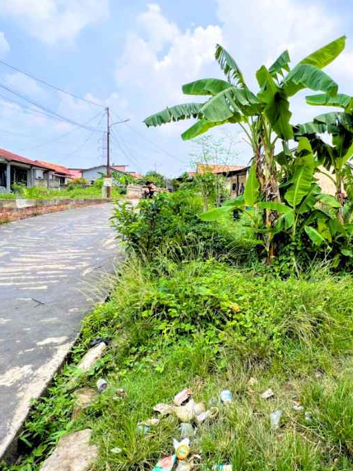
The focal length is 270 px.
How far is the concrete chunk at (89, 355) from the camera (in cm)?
243.2
